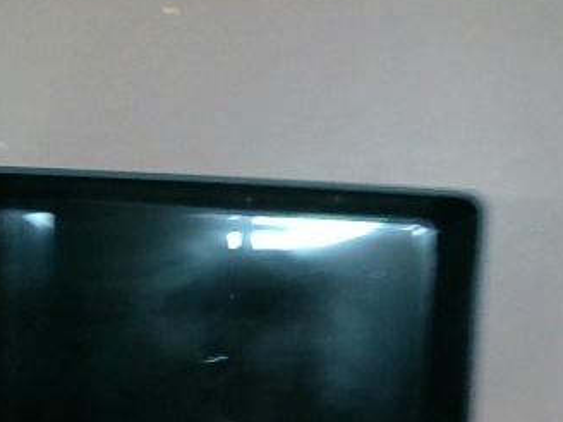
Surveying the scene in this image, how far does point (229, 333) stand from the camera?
0.47 m

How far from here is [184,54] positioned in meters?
0.48

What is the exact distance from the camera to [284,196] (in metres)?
0.42

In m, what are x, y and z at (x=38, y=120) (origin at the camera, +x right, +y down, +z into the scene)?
(-0.169, -0.061, 0.477)

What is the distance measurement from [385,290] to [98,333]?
0.21 meters

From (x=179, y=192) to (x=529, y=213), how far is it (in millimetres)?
244

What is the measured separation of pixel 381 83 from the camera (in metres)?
0.47

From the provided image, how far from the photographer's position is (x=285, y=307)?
467 mm

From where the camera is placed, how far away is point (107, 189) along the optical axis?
435 mm

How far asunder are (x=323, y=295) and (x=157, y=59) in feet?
0.66

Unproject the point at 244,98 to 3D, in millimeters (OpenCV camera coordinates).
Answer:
(-25, -77, 475)

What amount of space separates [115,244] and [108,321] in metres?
0.06

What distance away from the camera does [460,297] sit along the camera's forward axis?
1.378ft

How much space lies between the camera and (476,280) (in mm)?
404

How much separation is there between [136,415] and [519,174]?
1.057ft

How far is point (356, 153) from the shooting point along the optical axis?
0.47m

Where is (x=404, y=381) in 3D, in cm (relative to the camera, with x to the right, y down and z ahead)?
(8.8, 12.2, 46.3)

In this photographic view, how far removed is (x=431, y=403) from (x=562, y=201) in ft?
0.56
